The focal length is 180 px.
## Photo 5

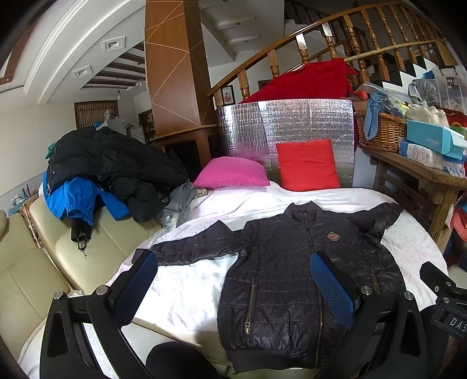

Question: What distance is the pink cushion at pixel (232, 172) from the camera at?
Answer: 930 millimeters

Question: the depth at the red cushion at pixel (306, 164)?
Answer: 1086 millimeters

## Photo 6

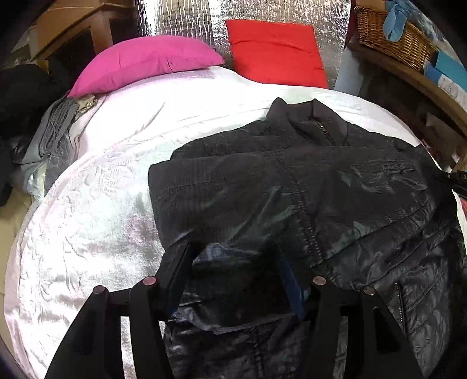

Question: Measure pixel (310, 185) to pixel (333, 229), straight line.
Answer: 47 millimeters

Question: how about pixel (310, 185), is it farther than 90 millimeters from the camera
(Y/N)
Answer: Y

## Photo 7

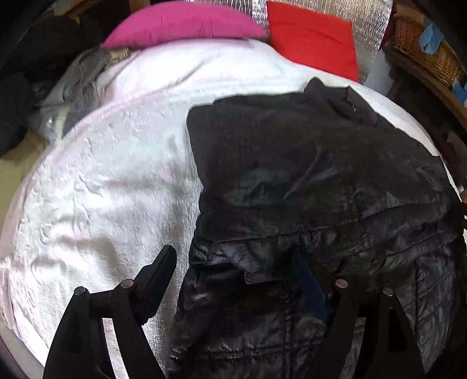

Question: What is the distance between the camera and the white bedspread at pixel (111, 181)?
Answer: 193 millimeters

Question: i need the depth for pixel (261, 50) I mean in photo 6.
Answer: 502 millimeters

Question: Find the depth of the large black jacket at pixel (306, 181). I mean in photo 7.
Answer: 132 millimeters

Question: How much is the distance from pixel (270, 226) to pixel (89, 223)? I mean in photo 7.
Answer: 204 millimeters

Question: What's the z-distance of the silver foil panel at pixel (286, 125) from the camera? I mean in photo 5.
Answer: 1160 millimeters

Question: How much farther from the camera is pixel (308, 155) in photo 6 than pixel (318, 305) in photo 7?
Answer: 124 millimeters

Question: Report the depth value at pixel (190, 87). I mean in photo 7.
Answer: 326 millimeters

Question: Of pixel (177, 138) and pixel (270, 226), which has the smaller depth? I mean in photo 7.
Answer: pixel (270, 226)

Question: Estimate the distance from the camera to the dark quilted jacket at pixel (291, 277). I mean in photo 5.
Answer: 427 millimeters

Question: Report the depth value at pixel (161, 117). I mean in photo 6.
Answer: 363 millimeters

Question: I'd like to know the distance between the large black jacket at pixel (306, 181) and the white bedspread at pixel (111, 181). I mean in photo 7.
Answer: 224 millimeters

